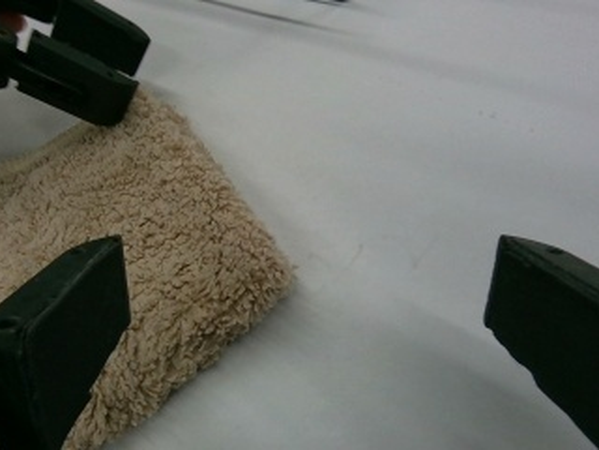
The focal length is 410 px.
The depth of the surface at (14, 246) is 14.3 cm.
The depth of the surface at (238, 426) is 11.7 cm.
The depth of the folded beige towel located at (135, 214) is 14.2 cm.
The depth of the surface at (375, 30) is 21.0 cm.
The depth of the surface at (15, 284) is 12.2 cm.
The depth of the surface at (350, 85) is 19.0 cm.
